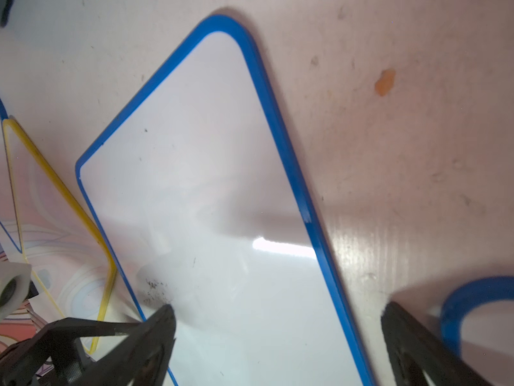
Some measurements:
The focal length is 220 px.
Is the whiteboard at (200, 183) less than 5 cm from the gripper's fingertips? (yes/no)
no

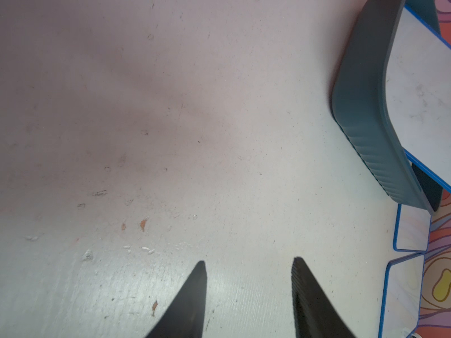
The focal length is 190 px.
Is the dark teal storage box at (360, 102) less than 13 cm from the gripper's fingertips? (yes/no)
no

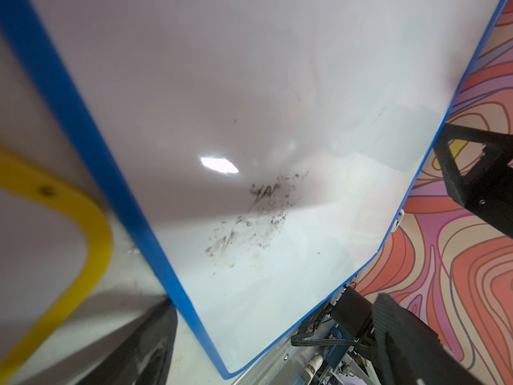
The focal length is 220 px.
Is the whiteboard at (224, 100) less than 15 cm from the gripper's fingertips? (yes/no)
yes

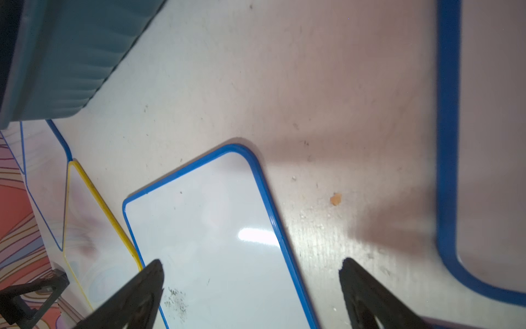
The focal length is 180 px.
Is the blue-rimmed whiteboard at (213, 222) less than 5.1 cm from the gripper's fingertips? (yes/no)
no

